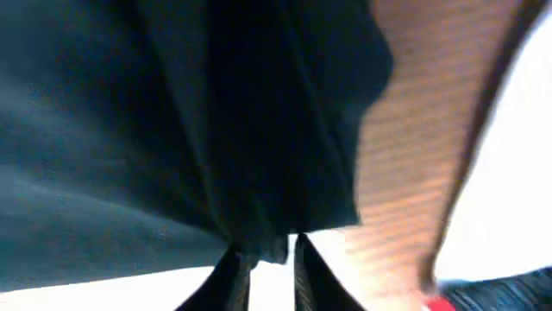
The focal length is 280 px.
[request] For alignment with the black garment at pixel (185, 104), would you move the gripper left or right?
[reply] Left, judging by the image.
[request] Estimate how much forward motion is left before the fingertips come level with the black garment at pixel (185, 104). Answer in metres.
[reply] The black garment at pixel (185, 104) is 0.006 metres ahead.
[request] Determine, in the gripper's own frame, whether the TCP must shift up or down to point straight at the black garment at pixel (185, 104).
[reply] To aim directly at the black garment at pixel (185, 104), the end effector must shift, in its own frame, up.
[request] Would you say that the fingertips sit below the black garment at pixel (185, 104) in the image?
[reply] Yes.
